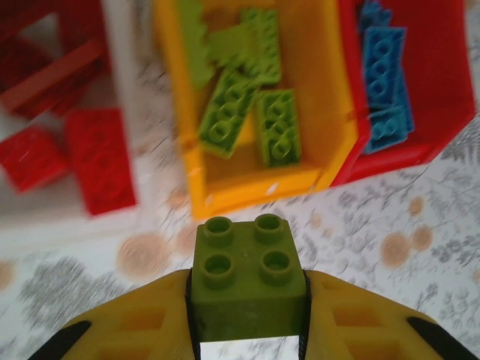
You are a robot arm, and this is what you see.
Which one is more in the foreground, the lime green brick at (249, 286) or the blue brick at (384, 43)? The lime green brick, I think.
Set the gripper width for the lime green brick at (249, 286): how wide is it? About 3.1 cm, judging by the image.
